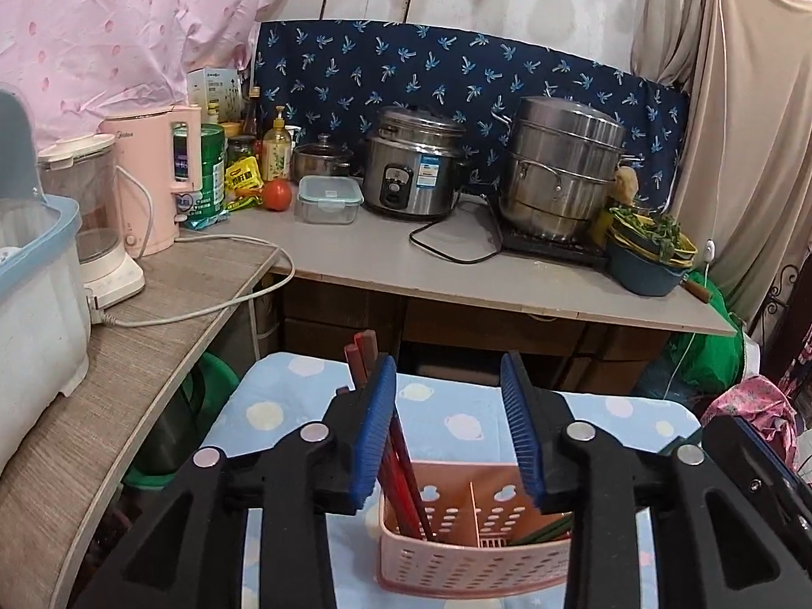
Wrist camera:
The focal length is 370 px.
If a cloth is pulled across the picture starting from the left edge, which gets covered first: the rice cooker or the pink kettle?
[a] the rice cooker
[b] the pink kettle

[b] the pink kettle

If this shot were displayed mirrored, like a selfie preview, is the rice cooker on the left or right of the pink kettle?
[a] left
[b] right

[a] left

If you ran a tape measure from the lens to each object, which of the pink kettle or the rice cooker would give the smaller reading?
[a] the pink kettle
[b] the rice cooker

[a] the pink kettle

